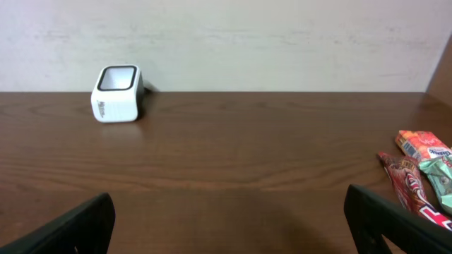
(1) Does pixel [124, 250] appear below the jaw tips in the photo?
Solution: Yes.
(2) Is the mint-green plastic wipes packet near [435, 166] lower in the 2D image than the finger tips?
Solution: No.
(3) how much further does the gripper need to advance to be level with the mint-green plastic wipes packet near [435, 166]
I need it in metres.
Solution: 0.21 metres more.
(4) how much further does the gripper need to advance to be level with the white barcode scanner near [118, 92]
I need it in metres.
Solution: 0.37 metres more.
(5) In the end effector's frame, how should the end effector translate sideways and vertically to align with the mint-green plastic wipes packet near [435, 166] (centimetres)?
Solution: Move the gripper 31 centimetres right and 12 centimetres down.
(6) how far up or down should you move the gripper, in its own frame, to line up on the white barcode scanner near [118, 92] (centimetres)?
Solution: The TCP, moving up or down in the end effector's frame to center on the white barcode scanner near [118, 92], needs to go 6 centimetres down.
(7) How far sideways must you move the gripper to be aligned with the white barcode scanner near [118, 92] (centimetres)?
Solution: Looks like 21 centimetres left.
